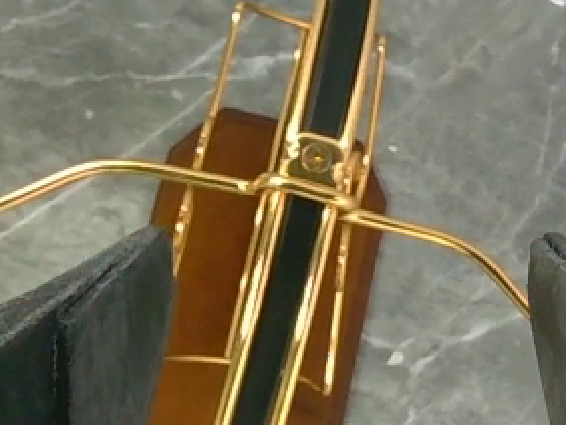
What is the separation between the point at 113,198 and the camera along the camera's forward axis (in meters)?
0.494

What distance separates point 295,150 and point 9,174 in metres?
0.323

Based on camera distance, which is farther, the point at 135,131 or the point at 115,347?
the point at 135,131

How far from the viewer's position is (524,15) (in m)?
0.539

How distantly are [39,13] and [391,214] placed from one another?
0.254 metres

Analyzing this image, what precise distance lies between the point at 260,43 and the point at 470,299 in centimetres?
21.5

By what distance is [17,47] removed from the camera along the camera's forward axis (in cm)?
50.1

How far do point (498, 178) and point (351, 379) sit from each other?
0.163 metres

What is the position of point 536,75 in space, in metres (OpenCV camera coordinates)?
(0.177, -0.096, 0.533)

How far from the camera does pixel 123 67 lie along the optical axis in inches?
19.89

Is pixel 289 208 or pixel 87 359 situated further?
pixel 289 208

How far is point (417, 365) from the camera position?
0.499 meters

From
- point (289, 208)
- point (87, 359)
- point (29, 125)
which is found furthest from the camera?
point (29, 125)

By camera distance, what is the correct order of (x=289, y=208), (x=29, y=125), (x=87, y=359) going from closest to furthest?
(x=87, y=359)
(x=289, y=208)
(x=29, y=125)

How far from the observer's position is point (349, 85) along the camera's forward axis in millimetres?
219

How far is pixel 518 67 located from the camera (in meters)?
0.533

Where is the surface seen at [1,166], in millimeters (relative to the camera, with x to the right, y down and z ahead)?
(-165, -28, 490)

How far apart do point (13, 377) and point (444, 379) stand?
43.6 cm

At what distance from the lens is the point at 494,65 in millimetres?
531

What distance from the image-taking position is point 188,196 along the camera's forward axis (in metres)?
0.480

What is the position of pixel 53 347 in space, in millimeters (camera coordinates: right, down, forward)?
(-28, 16, 103)

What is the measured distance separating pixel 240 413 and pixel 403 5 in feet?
1.248
